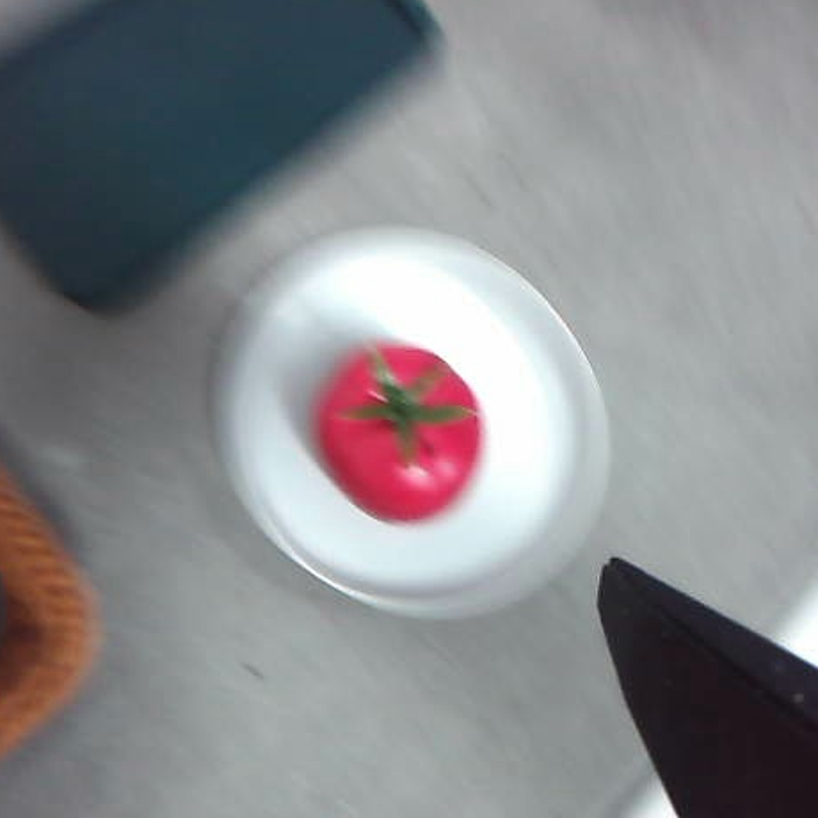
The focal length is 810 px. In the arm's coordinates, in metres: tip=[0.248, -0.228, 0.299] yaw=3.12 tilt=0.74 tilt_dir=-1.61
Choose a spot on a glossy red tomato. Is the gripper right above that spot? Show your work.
Glossy red tomato: at (395, 413)
Where the gripper would land: (302, 676)
Offset right in the image ≈ 0.041 m
Offset up in the image ≈ 0.104 m
Image right, in the arm's axes = (cos(yaw), sin(yaw)) = (cos(3.12), sin(3.12)) = (-1.000, 0.022)
Image up, in the arm's axes = (-sin(yaw), cos(yaw)) = (-0.022, -1.000)
Move = offset right × image right + offset up × image up = 0.041 × (-1.000, 0.022) + 0.104 × (-0.022, -1.000) = (-0.043, -0.103) m
New position = tip + move = (0.248, -0.228) + (-0.043, -0.103) = (0.205, -0.331) m
Distance to move = √((-0.043)² + (-0.103)²) = 0.112 m
Lined up (within 0.02 m)? 0.112 ≥ 0.02, so no
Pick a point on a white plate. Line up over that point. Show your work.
White plate: at (424, 288)
Where the gripper would land: (302, 676)
Offset right in the image ≈ 0.067 m
Offset up in the image ≈ 0.196 m
Image right, in the arm's axes = (cos(yaw), sin(yaw)) = (cos(3.12), sin(3.12)) = (-1.000, 0.022)
Image up, in the arm's axes = (-sin(yaw), cos(yaw)) = (-0.022, -1.000)
Move = offset right × image right + offset up × image up = 0.067 × (-1.000, 0.022) + 0.196 × (-0.022, -1.000) = (-0.071, -0.195) m
New position = tip + move = (0.248, -0.228) + (-0.071, -0.195) = (0.177, -0.423) m
Distance to move = √((-0.071)² + (-0.195)²) = 0.208 m
Lined up before the move (within 0.02 m)? 0.208 ≥ 0.02, so no
